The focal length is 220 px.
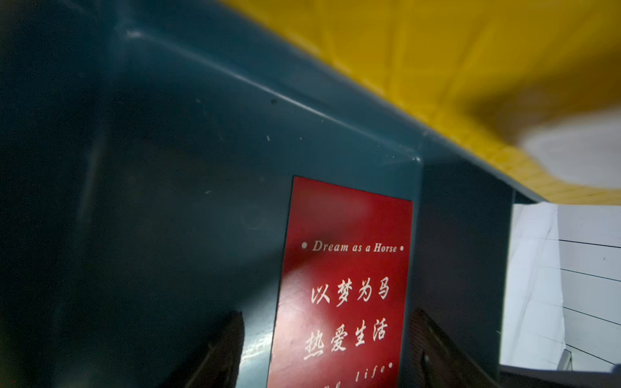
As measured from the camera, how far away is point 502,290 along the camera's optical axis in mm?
119

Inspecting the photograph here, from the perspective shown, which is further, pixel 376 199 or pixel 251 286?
pixel 376 199

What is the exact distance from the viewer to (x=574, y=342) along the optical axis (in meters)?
0.452

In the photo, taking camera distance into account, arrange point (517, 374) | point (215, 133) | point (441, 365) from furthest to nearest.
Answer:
1. point (517, 374)
2. point (215, 133)
3. point (441, 365)

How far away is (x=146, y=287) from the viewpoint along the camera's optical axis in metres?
0.080

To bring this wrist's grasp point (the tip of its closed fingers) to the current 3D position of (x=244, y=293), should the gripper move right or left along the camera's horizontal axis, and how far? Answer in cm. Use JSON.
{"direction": "left", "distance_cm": 3.5}

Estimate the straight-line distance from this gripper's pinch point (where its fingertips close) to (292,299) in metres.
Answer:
0.022

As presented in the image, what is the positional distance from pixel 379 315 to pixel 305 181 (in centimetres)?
10.0

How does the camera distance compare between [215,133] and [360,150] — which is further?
[360,150]

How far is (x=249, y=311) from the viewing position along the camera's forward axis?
0.330 feet

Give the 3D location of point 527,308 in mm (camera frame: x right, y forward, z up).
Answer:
(307, 322, -159)

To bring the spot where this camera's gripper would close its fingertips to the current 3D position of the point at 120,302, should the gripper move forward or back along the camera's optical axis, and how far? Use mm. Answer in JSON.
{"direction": "back", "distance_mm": 19}

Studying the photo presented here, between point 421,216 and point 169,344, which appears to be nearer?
point 169,344

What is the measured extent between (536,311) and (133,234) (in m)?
0.519

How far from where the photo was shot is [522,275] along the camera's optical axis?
31.0 centimetres

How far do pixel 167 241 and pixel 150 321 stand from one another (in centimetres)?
2.8

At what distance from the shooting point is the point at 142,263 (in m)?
0.079

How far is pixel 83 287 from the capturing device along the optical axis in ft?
0.237

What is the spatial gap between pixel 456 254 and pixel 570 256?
521 millimetres

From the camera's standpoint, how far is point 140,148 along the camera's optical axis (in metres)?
0.077

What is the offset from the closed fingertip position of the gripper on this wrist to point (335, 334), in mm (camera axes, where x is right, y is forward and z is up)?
(9, 32, -26)

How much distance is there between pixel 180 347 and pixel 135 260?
0.037m

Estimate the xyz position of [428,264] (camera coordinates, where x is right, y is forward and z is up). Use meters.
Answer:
(0.076, 0.154, -0.046)

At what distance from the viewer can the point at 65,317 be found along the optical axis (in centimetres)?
7.0

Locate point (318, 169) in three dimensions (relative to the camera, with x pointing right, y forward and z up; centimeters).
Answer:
(0.0, 11.7, 1.3)

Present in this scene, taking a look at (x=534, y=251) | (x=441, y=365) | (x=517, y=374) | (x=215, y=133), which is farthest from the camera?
(x=534, y=251)

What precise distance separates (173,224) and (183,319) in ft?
0.119
